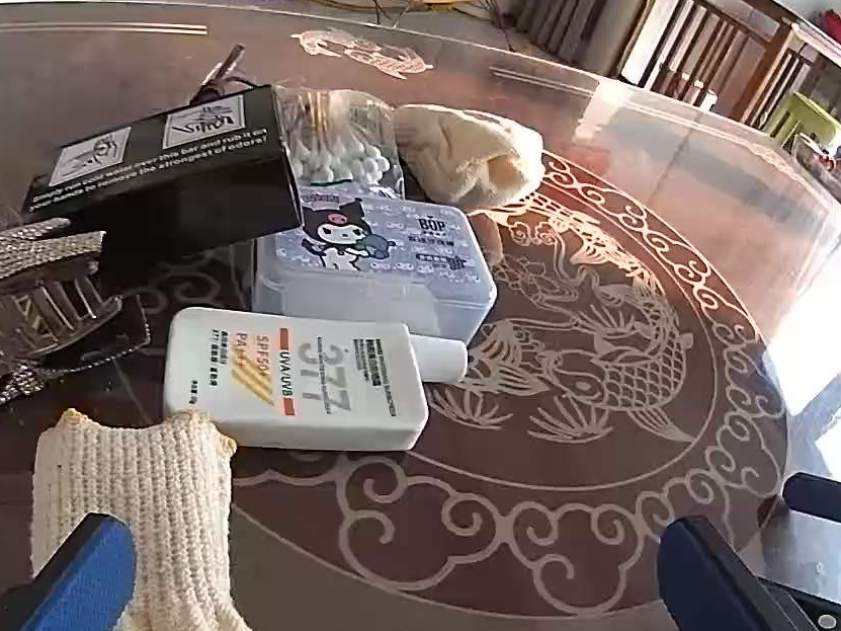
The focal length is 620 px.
After a left-right flip of the image, is the knitted pouch to the right or left of the white bottle at 297,384?
Right
Would a person facing the camera see the knitted pouch to the left of the white bottle at 297,384?
No
Which side of the image, left or right, is farther from the black box at 171,170?
Right
